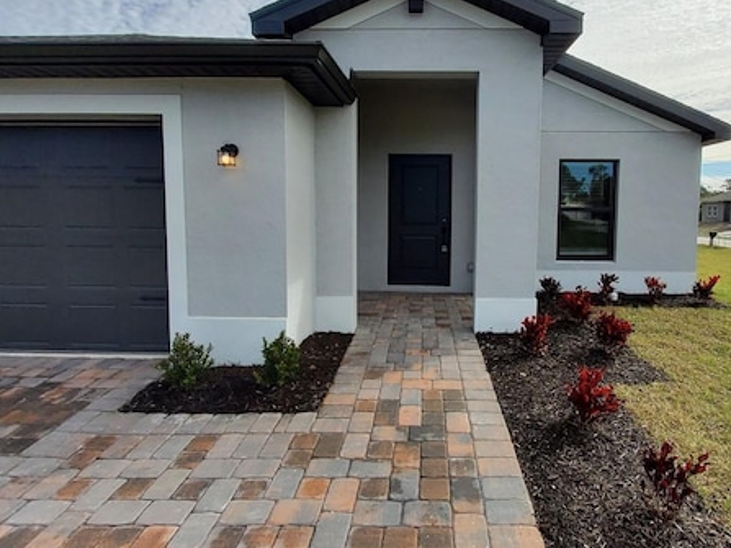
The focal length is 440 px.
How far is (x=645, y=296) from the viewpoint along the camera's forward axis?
24.9 ft

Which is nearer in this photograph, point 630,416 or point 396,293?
point 630,416

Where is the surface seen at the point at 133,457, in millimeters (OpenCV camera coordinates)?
(-1567, 1253, 3345)

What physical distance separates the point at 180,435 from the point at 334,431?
1.15 metres

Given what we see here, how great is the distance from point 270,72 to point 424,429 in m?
3.55

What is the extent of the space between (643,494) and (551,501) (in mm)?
510

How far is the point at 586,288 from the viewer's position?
794 centimetres

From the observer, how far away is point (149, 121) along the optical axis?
483cm

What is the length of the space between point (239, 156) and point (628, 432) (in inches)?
170

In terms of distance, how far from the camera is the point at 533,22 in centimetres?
482

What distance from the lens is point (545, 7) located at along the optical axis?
180 inches

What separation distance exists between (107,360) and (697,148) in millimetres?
9774

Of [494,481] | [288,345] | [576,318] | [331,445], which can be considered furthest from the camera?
[576,318]

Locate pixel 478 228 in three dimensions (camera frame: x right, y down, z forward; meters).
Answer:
(1.49, -0.60, 5.48)

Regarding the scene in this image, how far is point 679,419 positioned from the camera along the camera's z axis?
3383 millimetres

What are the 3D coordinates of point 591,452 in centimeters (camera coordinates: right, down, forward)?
(160, 125, 298)

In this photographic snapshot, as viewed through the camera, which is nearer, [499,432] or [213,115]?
[499,432]

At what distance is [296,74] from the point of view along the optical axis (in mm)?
4326

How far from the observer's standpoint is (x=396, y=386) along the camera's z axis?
4.26m

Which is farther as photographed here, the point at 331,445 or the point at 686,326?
the point at 686,326

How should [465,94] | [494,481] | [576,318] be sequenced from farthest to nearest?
[465,94]
[576,318]
[494,481]

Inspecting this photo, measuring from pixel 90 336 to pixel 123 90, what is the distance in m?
2.68

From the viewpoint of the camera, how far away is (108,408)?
4098 millimetres
